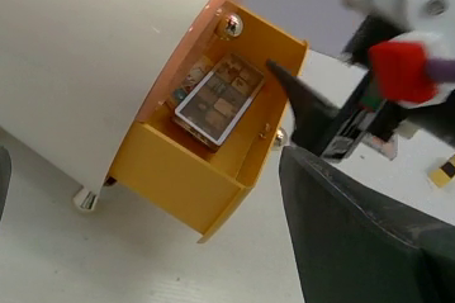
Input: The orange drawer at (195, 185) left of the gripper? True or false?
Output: false
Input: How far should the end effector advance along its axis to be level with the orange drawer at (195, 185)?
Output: 3.8 inches
